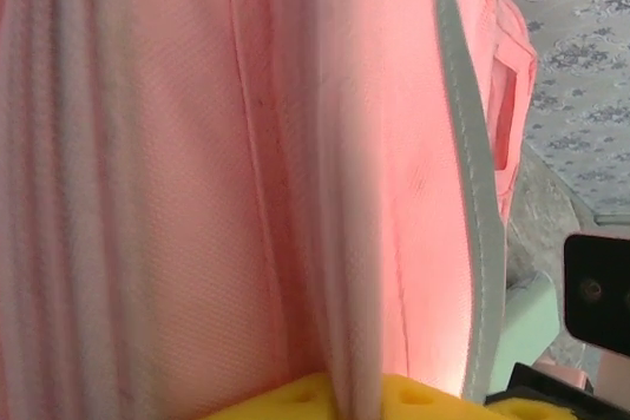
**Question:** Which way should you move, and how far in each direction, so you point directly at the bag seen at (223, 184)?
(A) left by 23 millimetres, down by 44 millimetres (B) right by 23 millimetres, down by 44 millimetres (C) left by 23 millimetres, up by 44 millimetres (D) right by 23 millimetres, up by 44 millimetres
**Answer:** C

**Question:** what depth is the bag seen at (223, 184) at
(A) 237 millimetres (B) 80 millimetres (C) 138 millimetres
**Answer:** B

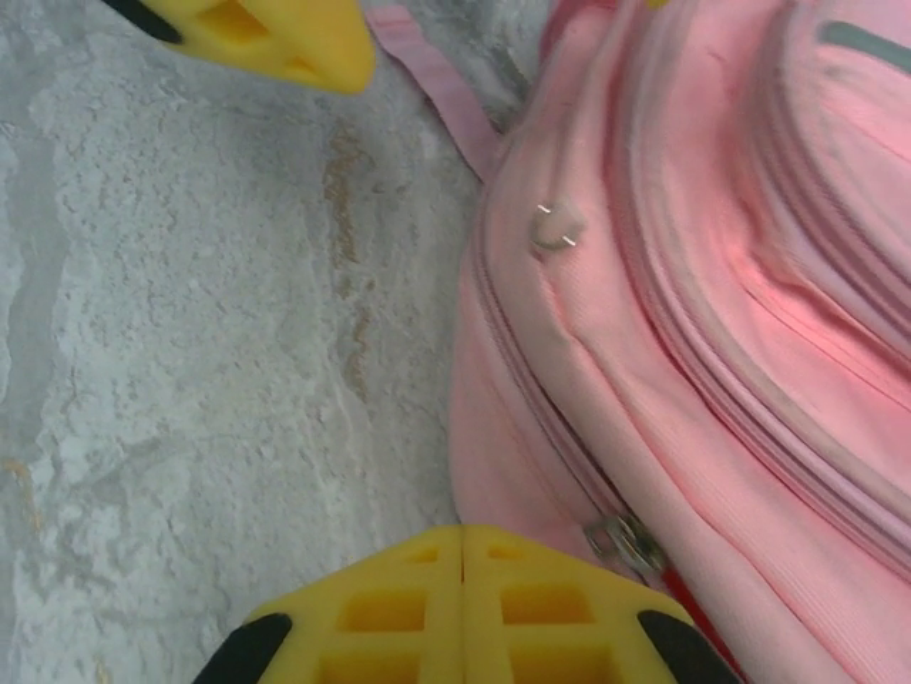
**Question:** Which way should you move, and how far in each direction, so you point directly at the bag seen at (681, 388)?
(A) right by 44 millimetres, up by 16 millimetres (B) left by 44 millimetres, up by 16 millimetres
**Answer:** A

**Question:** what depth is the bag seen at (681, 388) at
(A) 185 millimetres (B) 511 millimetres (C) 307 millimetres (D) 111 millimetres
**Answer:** D

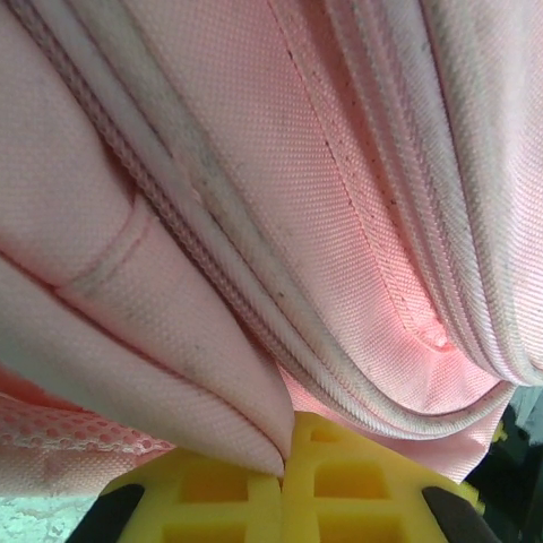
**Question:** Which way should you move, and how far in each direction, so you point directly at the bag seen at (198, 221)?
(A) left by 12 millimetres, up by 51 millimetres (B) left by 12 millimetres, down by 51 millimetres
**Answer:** A

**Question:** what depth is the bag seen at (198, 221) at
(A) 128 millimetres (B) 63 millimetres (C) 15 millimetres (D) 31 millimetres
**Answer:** B

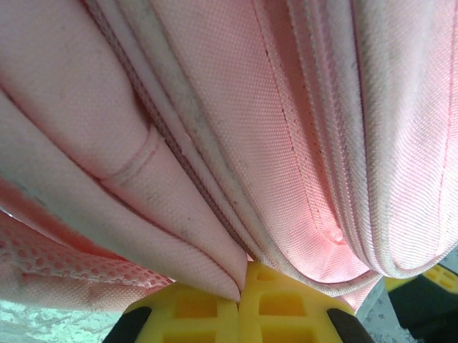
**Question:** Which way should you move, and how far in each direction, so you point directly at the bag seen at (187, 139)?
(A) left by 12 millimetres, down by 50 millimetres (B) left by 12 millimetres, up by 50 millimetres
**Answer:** B

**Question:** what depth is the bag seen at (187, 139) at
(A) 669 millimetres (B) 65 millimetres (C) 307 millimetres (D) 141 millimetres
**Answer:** B

